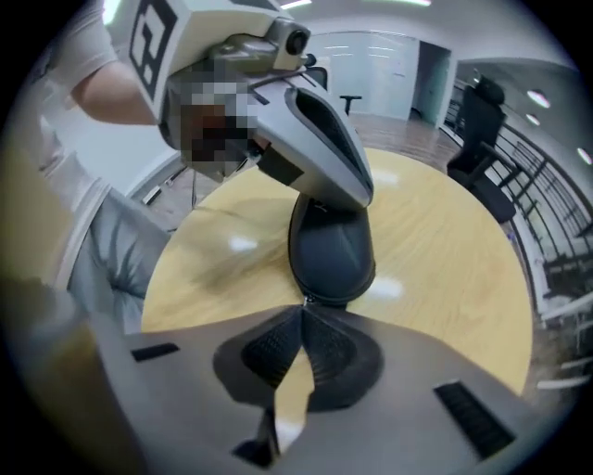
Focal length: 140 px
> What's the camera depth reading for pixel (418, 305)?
Pixel (418, 305) sits about 10.2 centimetres away.
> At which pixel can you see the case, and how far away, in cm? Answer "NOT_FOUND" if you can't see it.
(333, 251), 10.2 centimetres
